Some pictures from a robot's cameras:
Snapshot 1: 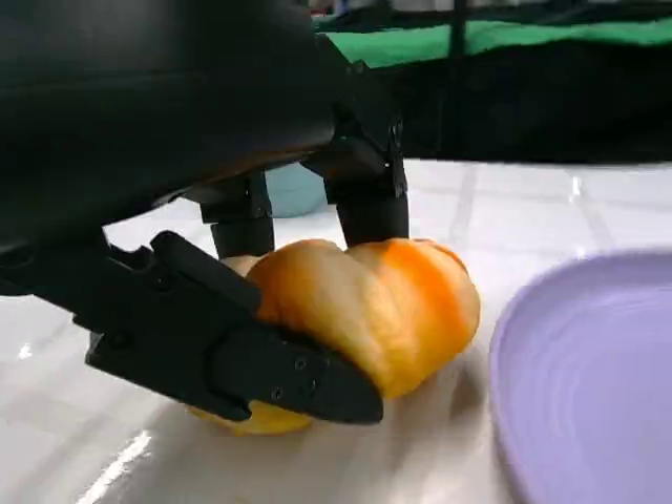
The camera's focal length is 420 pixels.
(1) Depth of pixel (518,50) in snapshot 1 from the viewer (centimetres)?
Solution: 56.7
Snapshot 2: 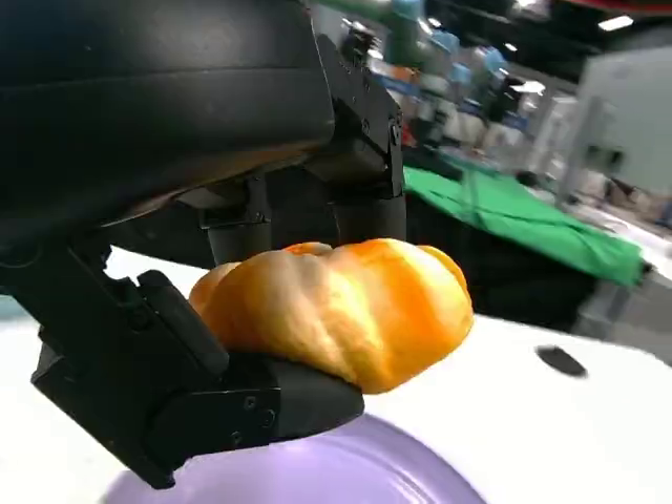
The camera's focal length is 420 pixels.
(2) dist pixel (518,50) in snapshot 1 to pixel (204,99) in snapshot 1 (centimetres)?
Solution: 62.3
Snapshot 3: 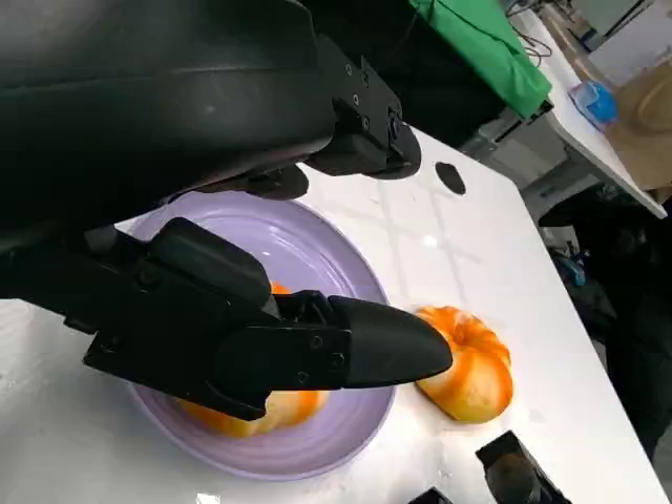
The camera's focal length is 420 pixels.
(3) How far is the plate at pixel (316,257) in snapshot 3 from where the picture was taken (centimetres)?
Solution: 32.6
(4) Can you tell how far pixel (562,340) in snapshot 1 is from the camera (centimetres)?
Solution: 16.5
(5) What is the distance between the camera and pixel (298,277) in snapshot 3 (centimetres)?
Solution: 31.1
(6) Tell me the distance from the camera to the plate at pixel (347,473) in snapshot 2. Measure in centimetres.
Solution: 23.5
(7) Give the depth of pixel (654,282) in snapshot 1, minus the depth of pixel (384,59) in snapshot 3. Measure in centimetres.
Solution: -54.4
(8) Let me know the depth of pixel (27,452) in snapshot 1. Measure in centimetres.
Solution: 14.7
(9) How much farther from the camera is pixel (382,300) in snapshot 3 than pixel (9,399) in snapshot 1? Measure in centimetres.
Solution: 15.7
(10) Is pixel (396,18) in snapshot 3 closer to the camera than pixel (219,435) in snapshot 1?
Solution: no
